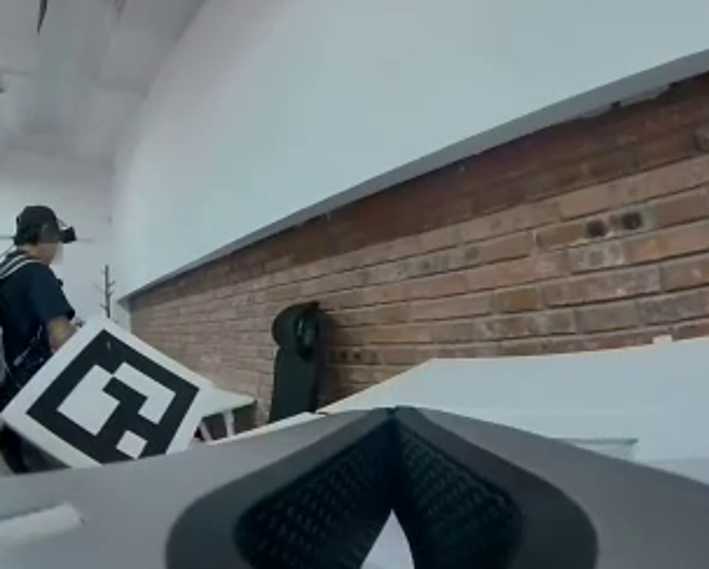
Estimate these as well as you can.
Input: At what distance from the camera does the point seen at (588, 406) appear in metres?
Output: 0.3 m
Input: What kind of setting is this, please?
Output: It is an indoor room with a wall that is white above and exposed brick below.
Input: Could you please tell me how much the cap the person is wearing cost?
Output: Sorry, the photo can't show its price.
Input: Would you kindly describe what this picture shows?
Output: The picture shows a tilted, wide-angle view of a room with a gripper in the foreground, a black-and-white square marker, a dark upright object by a brick wall, and a person in a dark cap and dark shirt at the left.
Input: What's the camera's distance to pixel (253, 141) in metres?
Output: 1.3 m
